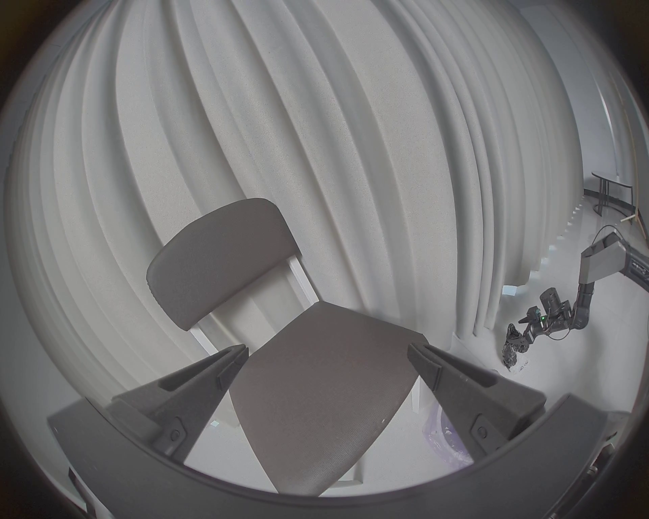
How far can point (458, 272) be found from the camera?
0.517 m

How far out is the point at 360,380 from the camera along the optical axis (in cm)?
27.1

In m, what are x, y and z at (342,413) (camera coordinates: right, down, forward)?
(0.032, 0.252, 0.228)

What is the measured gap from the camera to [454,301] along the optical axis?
0.481m

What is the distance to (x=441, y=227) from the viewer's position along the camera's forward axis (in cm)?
40.2

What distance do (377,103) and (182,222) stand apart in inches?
22.40

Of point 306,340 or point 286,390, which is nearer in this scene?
point 286,390

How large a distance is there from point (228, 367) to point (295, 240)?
41.3 cm

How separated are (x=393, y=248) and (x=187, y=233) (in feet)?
1.589

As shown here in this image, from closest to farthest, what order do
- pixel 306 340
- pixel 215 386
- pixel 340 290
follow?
pixel 215 386 < pixel 306 340 < pixel 340 290

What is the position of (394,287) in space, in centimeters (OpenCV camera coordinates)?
(16.8, 6.4, 39.4)

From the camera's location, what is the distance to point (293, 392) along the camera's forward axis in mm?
291

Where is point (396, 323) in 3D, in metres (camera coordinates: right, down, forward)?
(0.204, 0.176, 0.448)

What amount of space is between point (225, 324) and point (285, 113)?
0.604 metres

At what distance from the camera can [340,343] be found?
36.7 centimetres

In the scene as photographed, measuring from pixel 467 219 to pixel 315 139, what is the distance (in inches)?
18.07

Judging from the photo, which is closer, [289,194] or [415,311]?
[289,194]

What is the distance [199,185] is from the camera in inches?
14.52

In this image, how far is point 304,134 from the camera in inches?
12.41

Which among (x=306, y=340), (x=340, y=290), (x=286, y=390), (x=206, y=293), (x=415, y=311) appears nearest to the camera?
(x=286, y=390)

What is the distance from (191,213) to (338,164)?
380 millimetres

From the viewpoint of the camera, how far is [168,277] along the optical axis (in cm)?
31.0
